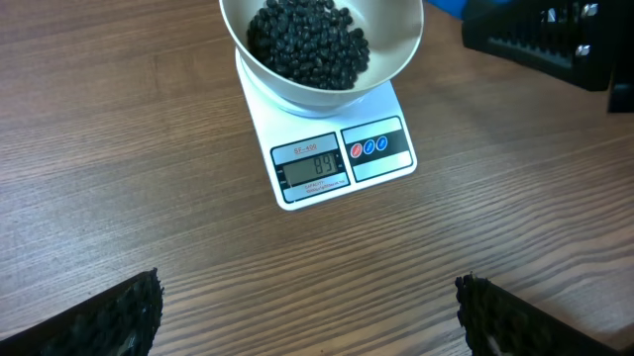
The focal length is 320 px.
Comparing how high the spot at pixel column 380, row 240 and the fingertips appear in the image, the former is higher.
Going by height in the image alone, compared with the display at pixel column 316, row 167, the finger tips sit lower.
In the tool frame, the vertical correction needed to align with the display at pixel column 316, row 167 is 2 in down.
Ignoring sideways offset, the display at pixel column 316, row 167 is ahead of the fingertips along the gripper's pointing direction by 8 in.
